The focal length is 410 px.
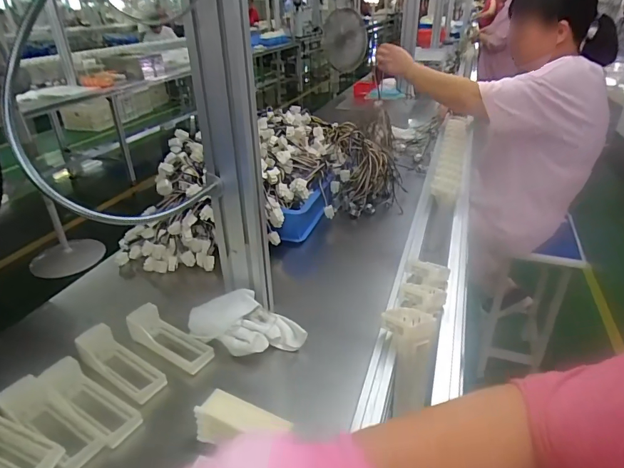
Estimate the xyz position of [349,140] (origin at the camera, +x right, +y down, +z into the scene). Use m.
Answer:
(0.105, -0.266, 1.153)

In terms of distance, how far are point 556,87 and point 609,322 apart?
3.166 feet

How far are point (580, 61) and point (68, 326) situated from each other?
139.7 centimetres

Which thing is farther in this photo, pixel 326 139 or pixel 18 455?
pixel 326 139

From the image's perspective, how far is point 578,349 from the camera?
1.539 metres

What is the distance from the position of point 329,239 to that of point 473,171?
0.465 m

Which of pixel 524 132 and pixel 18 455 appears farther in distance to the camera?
pixel 524 132

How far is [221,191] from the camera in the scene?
26.46 inches

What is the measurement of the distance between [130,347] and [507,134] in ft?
3.394

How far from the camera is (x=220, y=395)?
0.546m

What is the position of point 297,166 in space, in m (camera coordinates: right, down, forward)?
(-0.036, -0.171, 1.033)

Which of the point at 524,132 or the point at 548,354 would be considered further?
the point at 548,354

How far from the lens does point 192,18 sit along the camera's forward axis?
21.50 inches

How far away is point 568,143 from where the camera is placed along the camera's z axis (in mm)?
1123

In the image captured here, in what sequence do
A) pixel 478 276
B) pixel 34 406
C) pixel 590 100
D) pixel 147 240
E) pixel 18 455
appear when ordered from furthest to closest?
pixel 478 276 > pixel 590 100 > pixel 147 240 > pixel 34 406 > pixel 18 455

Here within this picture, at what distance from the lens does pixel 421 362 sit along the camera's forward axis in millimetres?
515

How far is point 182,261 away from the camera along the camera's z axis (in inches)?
36.39

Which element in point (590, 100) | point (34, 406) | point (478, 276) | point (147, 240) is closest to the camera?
point (34, 406)

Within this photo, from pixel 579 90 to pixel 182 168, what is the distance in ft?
3.356

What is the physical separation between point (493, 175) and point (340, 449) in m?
1.075

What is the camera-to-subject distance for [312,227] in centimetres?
105.7

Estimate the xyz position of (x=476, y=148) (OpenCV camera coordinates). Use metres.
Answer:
(0.454, -0.235, 1.121)

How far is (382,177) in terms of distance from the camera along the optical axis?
3.950 feet
